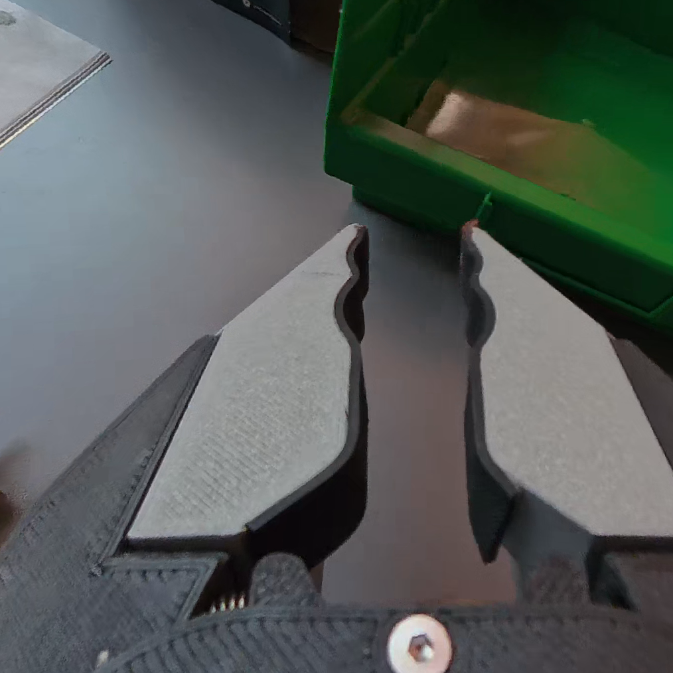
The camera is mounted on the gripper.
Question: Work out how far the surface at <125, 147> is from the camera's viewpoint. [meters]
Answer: 0.234

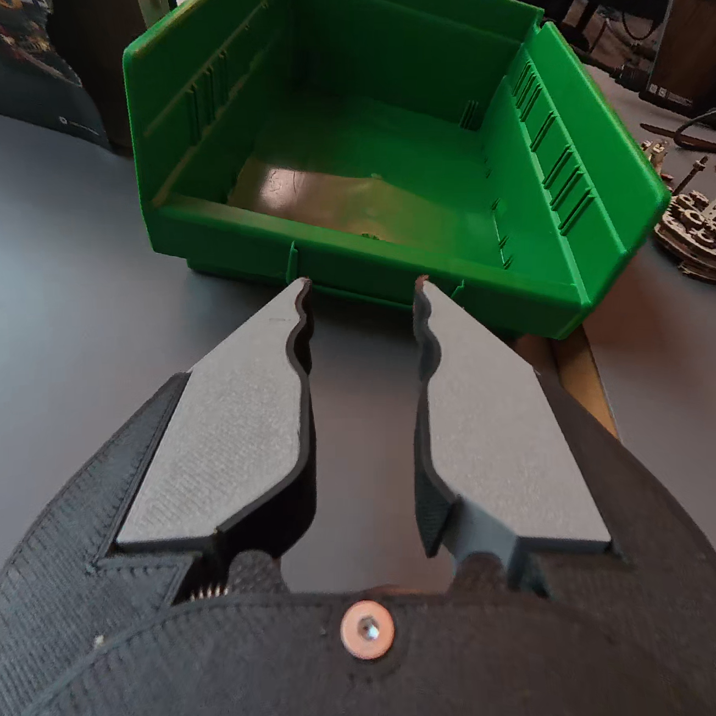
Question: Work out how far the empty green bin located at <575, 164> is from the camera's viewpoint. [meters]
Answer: 0.237

